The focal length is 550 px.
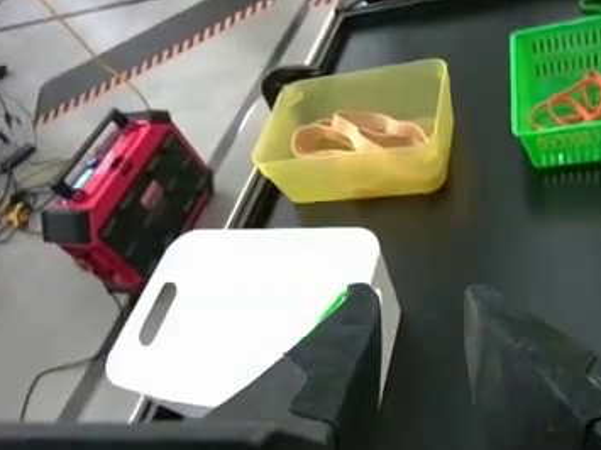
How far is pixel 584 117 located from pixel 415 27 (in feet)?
0.99

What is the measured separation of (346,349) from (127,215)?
1.76 m

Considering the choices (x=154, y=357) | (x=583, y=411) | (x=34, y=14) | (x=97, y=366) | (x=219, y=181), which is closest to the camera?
(x=583, y=411)

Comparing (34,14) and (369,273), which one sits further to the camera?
(34,14)

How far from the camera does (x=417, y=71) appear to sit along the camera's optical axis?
53.7 centimetres

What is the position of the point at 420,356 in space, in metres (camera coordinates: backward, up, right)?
(-0.409, -0.099, 0.091)

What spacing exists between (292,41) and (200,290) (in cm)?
231.0

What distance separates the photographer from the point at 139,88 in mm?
2929

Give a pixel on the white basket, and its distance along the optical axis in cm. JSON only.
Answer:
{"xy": [251, 310], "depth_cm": 50.0}

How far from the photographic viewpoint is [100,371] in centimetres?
175.6

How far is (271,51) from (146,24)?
1.24 m

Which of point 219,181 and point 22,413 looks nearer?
point 22,413

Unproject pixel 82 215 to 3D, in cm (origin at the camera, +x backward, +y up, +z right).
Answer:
(-164.2, 2.7, -60.9)

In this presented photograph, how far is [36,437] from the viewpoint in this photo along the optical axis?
1.49 inches

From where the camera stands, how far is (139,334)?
45.2 cm

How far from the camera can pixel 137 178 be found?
1.78 m

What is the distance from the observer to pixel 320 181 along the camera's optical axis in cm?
53.3

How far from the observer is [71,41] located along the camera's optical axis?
12.379 ft
